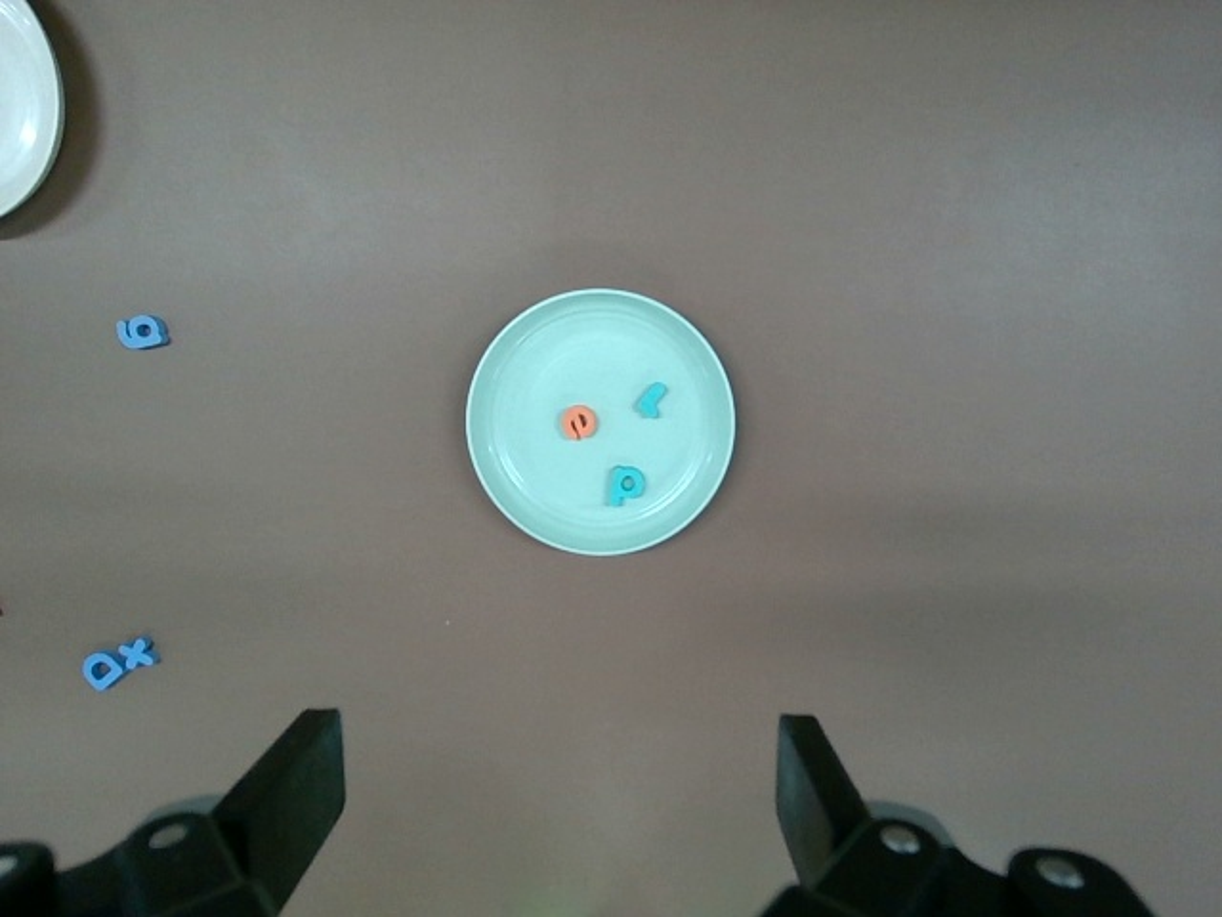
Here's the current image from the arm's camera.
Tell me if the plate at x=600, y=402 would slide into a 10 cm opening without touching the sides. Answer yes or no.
No
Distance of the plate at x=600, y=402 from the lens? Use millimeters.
The camera is 563 mm from the plate at x=600, y=402.
